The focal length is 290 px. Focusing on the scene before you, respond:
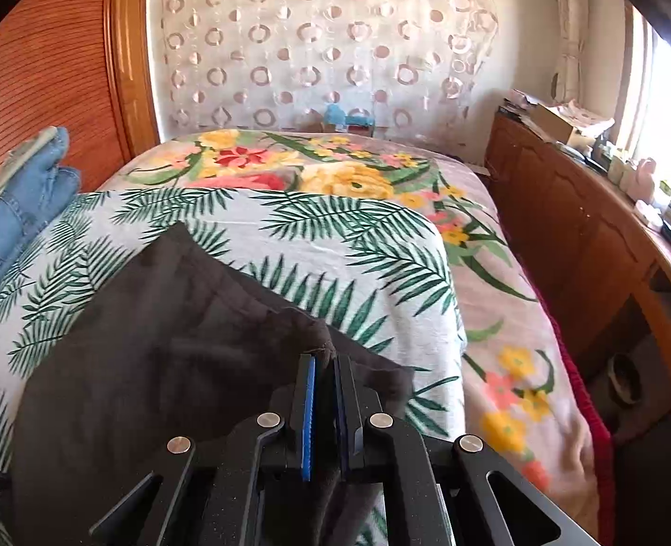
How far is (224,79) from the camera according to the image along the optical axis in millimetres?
1633

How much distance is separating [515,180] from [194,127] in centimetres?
220.1

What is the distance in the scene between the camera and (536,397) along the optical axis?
0.40m

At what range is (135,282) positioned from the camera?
16.9cm

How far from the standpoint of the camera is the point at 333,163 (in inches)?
37.52

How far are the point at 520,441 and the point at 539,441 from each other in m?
0.04

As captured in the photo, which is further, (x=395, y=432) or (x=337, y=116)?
(x=337, y=116)

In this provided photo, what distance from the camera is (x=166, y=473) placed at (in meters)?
0.05

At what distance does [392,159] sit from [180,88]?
5.746 ft

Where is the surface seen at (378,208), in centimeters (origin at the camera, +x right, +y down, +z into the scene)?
(4.2, -6.2, 28.2)

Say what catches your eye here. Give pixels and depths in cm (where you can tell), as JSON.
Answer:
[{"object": "bed", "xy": [505, 308], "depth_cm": 56.0}, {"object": "wooden cupboard", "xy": [575, 233]}]

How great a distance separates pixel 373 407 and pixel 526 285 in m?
0.71

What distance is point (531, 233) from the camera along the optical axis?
50.23 inches

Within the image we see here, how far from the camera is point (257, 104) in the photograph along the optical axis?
175.0cm

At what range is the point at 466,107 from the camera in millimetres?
1592

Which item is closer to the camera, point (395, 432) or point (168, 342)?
point (395, 432)

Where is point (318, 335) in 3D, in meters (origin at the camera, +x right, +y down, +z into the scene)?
(-0.008, 0.030, 0.141)

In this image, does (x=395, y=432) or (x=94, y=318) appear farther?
(x=94, y=318)
